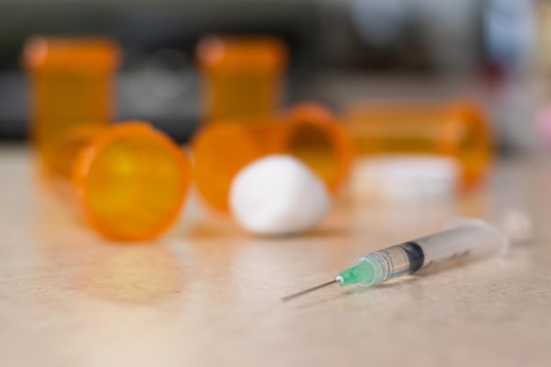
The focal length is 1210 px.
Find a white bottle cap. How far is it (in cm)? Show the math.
Pixel: (406, 179)
Endpoints: (351, 180), (459, 178)
Size in pixels = √((459 - 351)² + (180 - 178)²) = 108 px
True size ≈ 4.5 cm
Distance from the camera = focal length · true size / size in pixels = 1210 · 4.5 / 108 = 50.4 cm
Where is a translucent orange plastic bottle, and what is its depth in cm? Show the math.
Pixel: (269, 139)
Endpoints: (194, 160), (347, 137)
Size in pixels = √((347 - 194)² + (160 - 137)²) = 155 px
True size ≈ 6.0 cm
Distance from the camera = focal length · true size / size in pixels = 1210 · 6.0 / 155 = 46.8 cm
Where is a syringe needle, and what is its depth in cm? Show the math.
Pixel: (309, 289)
Endpoints: (282, 300), (338, 279)
Size in pixels = √((338 - 282)² + (300 - 279)²) = 60 px
True size ≈ 1.7 cm
Distance from the camera = focal length · true size / size in pixels = 1210 · 1.7 / 60 = 34.3 cm
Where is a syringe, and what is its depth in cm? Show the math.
Pixel: (422, 254)
Endpoints: (282, 298), (503, 233)
Size in pixels = √((503 - 282)² + (298 - 233)²) = 230 px
True size ≈ 6.8 cm
Distance from the camera = focal length · true size / size in pixels = 1210 · 6.8 / 230 = 35.8 cm
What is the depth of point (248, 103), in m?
0.56
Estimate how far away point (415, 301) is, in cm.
33.1
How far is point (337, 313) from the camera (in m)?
0.32
